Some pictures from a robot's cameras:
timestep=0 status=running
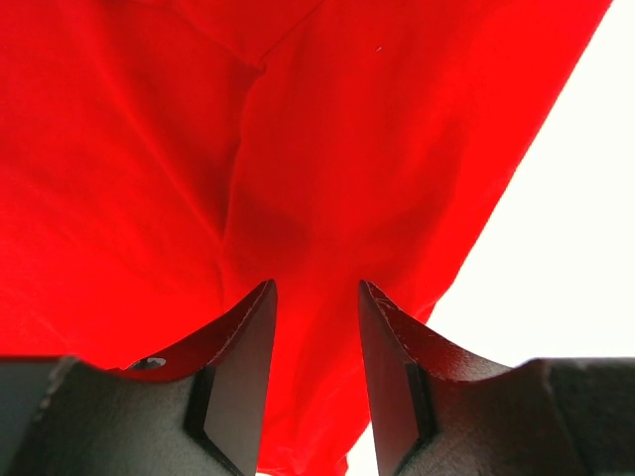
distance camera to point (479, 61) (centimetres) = 12.3
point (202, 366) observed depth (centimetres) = 6.9
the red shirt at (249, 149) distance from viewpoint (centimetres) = 15.7
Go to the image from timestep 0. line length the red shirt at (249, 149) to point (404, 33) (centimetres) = 7.2
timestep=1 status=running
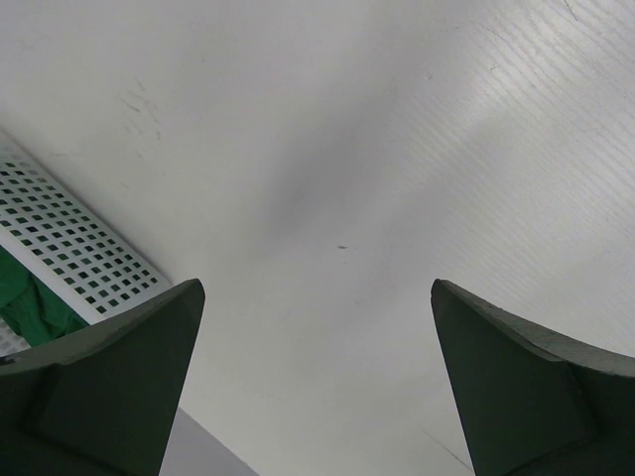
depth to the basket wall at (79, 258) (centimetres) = 30.5
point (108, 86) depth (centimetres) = 31.4
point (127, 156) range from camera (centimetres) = 33.4
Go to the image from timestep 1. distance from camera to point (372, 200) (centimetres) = 28.2
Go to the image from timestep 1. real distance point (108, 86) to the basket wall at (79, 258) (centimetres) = 14.1
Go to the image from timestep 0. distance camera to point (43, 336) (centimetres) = 27.6
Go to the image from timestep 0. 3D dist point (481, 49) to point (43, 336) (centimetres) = 32.1
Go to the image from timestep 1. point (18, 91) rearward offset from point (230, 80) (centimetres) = 6.2
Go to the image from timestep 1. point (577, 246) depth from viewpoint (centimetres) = 25.2
